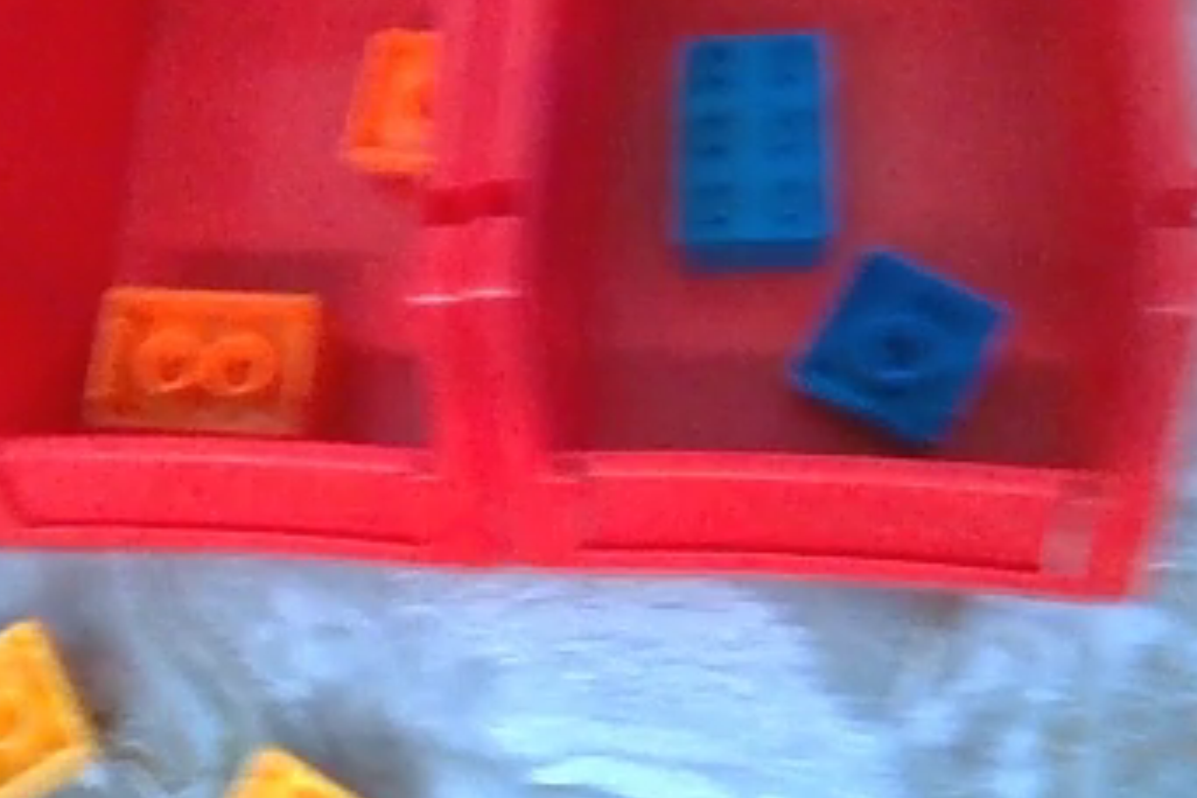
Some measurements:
Can you confirm whether the blue brick at (x=894, y=358) is wider than 0.05 metres? Reply YES or NO.
Answer:
NO
Horizontally, relative to the orange brick at (x=180, y=358), is the blue brick at (x=894, y=358) left or right in the picture?
Answer:
right
